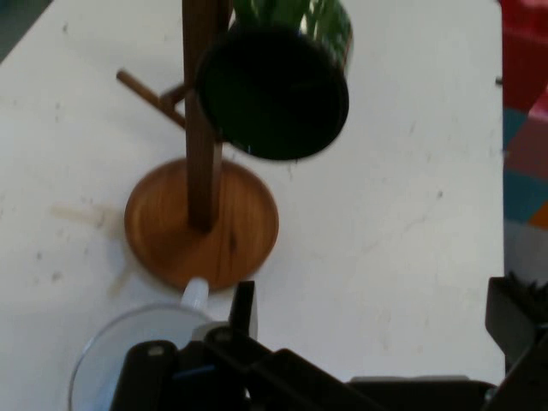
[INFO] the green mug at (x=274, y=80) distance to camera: 0.313 meters.
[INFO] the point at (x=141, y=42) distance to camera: 0.657 meters.
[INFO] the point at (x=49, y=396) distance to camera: 0.409 meters.
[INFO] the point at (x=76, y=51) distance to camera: 0.635 meters.
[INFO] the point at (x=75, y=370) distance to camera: 0.330 meters.
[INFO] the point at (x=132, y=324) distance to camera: 0.353 meters.
